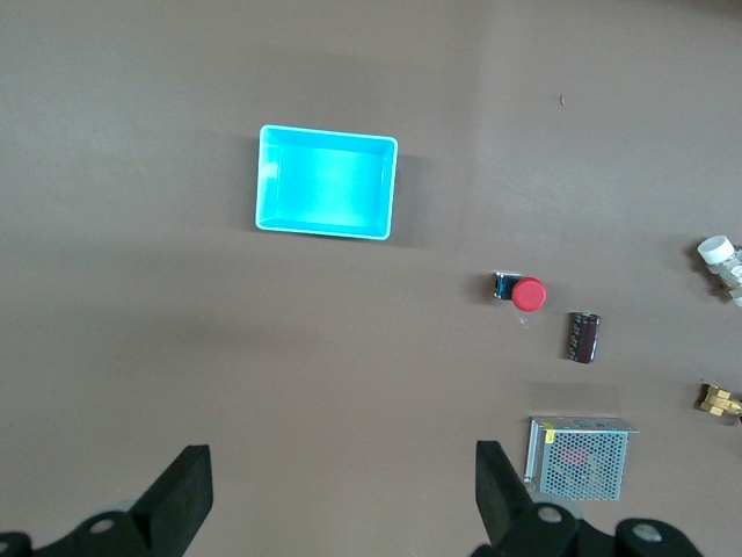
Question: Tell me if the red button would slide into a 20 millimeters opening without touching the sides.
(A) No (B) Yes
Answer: (A) No

